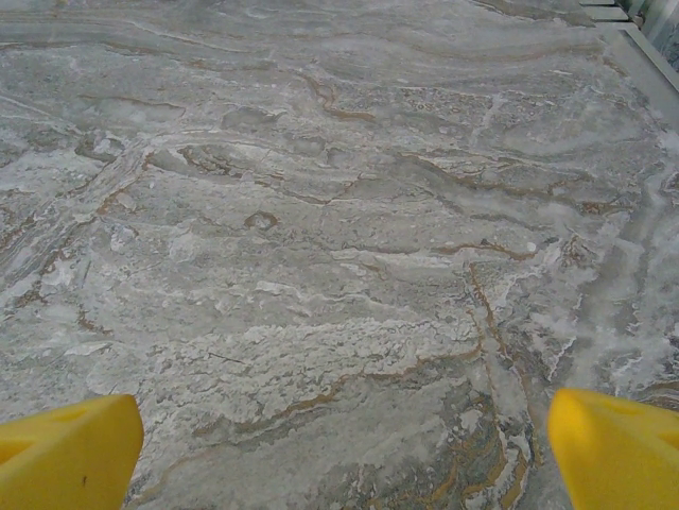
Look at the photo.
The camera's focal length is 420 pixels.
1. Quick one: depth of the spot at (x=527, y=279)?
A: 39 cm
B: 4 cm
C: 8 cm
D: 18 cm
D
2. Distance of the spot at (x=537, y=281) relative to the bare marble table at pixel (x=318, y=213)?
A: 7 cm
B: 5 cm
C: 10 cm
C
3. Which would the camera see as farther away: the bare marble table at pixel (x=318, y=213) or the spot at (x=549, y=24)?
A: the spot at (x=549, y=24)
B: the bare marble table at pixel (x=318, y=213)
A
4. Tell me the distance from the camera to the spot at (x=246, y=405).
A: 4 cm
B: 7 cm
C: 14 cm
C
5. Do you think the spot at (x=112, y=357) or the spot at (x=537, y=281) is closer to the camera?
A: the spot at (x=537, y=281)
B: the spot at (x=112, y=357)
B
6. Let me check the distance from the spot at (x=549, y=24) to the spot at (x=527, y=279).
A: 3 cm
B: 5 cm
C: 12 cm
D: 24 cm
D
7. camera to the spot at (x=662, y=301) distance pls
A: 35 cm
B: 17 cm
B
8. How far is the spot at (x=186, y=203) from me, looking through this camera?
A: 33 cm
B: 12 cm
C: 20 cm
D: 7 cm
C
